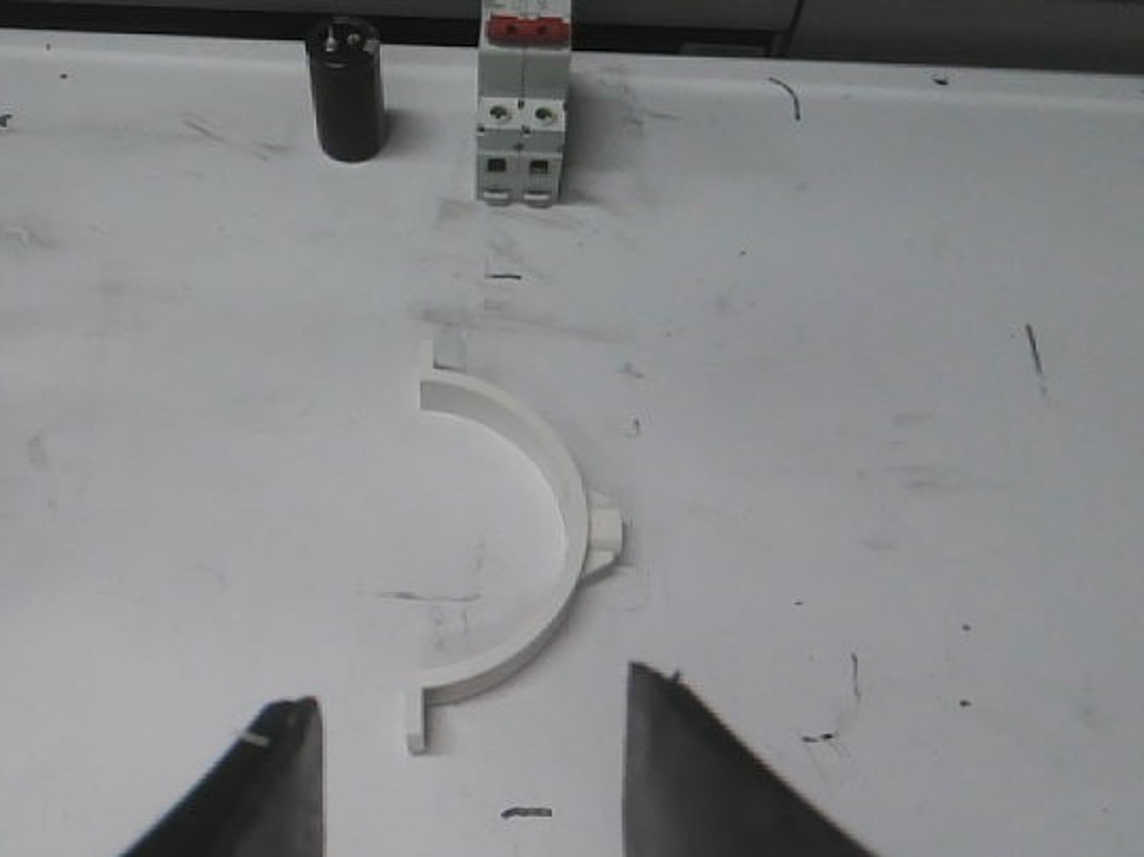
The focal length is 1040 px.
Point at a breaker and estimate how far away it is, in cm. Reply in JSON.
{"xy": [512, 79], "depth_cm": 41.2}
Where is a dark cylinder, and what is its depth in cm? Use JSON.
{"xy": [342, 47], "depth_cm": 42.3}
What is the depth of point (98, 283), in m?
0.430
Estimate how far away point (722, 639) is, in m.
0.358
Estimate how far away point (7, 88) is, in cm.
48.4
